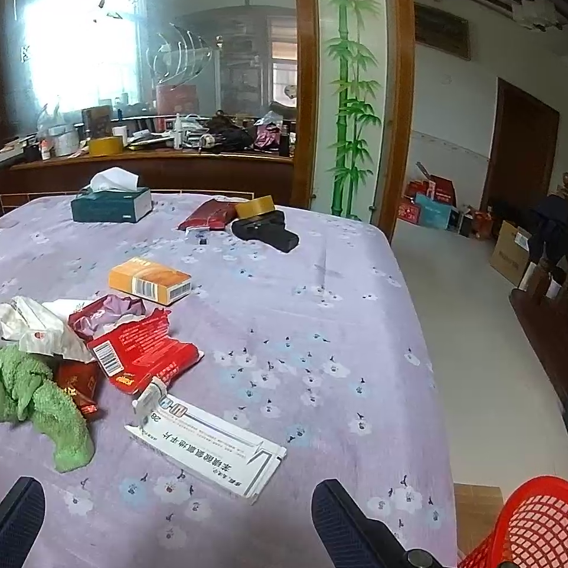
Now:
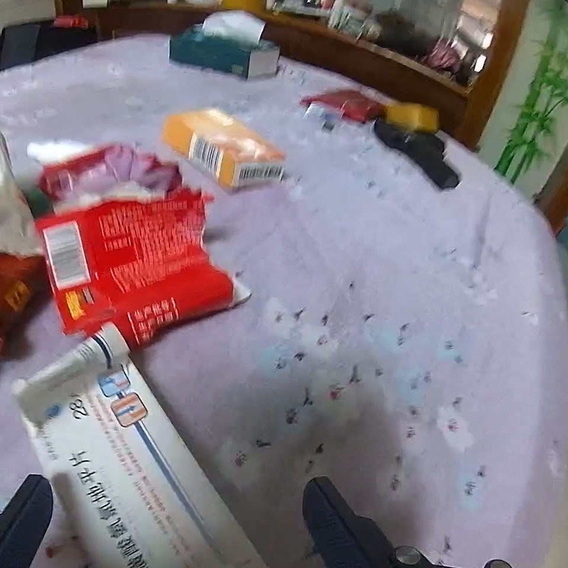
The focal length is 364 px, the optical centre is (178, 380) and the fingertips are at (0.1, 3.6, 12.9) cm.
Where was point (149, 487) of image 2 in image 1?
[204, 433]
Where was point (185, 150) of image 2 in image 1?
[128, 290]
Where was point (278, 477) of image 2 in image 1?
[256, 417]
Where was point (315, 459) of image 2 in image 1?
[269, 405]
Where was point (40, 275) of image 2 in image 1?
[97, 372]
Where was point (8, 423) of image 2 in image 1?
[115, 446]
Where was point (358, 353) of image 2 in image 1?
[268, 357]
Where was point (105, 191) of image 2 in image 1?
[115, 321]
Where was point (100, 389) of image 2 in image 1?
[160, 407]
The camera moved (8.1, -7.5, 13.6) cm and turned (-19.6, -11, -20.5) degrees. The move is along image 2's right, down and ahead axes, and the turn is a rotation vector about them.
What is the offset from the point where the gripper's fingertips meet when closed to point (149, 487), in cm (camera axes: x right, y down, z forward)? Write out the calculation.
In image 1: (204, 433)
Lens distortion: small
With the camera's turn undone = (204, 433) rotated by (19.6, 11, 20.5) degrees = (277, 328)
Disparity in y = 328 - 487 = -159 px
Pixels from centre = 328 - 380 = -52 px
Depth = (focal length * move down - pixels from centre * move ahead) / disparity = (364 * (-7.5) - (-52) * 13.6) / (-159) = (-2730 - (-707.2)) / (-159) = -2022.8 / (-159) = 12.7 cm
Right of the camera = (x - centre x) * depth / focal length = (149 - 178) * 12.7 / 364 = -1.0 cm
Down from the camera = (y - centre y) * depth / focal length = (487 - 380) * 12.7 / 364 = 3.7 cm
From the fingertips = (right, down, depth) - fingertips = (-1.0, 3.7, 12.7) - (0.1, 3.6, 12.9) = (-1.1, 0.1, -0.2) cm
Is that point where the fingertips would close? yes
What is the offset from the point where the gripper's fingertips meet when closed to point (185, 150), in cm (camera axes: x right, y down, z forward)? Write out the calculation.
In image 1: (128, 290)
Lens distortion: noticeable, but triangulation still works here
With the camera's turn undone = (128, 290) rotated by (19.6, 11, 20.5) degrees = (260, 140)
Disparity in x = 260 - 185 = 75 px
Pixels from centre = 260 - 178 = 82 px
Depth = (focal length * move right - pixels from centre * move ahead) / disparity = (364 * 8.1 - 82 * 13.6) / 75 = (2948.4 - 1115.2) / 75 = 1833.2 / 75 = 24.4 cm
Right of the camera ~ 0.5 cm
Down from the camera ~ -18.1 cm
From the fingertips = (right, down, depth) - fingertips = (0.5, -18.1, 24.4) - (0.1, 3.6, 12.9) = (0.4, -21.7, 11.5) cm
Is that point where the fingertips would close? no
